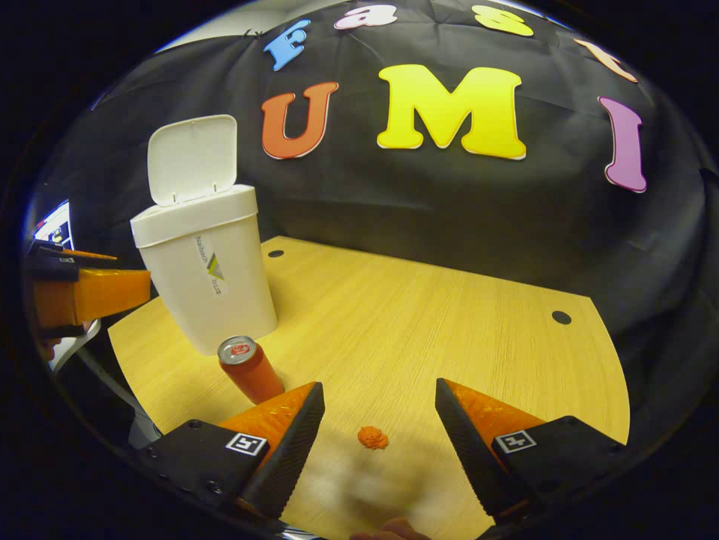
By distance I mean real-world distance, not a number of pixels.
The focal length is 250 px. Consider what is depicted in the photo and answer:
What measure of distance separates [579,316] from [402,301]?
0.476 meters

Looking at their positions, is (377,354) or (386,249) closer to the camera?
(377,354)

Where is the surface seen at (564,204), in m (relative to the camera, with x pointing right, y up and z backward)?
(0.469, 0.183, -0.386)

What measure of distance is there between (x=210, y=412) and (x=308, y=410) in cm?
30.3

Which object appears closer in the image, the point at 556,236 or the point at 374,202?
the point at 556,236

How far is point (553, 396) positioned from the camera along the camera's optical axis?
0.775 ft

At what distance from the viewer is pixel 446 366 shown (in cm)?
34.4

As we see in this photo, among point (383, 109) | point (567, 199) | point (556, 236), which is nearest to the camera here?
point (567, 199)

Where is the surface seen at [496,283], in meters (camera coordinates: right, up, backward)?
(0.376, -0.041, -0.582)

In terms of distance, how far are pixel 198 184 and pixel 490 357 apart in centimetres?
69.8

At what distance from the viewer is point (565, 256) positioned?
0.450 m

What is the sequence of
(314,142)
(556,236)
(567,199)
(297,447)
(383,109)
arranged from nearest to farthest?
(297,447) → (567,199) → (556,236) → (383,109) → (314,142)

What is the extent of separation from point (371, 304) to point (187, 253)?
386mm

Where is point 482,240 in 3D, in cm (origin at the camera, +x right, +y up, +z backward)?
(31.6, 9.0, -55.8)

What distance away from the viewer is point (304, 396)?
0.122 meters

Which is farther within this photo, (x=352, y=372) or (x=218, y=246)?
(x=352, y=372)

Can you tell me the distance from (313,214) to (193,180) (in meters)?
0.438

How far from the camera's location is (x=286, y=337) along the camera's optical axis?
16.85 inches

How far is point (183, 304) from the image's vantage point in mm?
310

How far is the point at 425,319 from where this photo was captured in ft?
1.527

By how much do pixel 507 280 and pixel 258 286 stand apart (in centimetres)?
62.0

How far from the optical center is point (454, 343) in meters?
0.392

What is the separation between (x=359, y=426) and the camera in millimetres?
255
